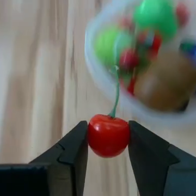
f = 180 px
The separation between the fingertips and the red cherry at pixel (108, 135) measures 1.7 centimeters.
